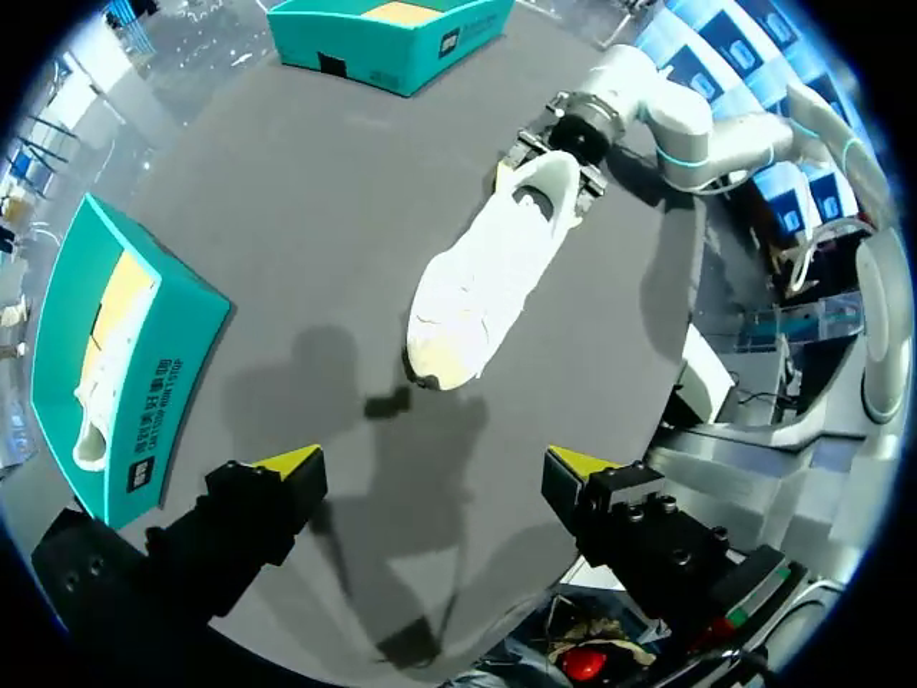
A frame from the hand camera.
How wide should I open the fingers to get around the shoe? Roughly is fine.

9 cm

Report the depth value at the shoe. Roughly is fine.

28 cm

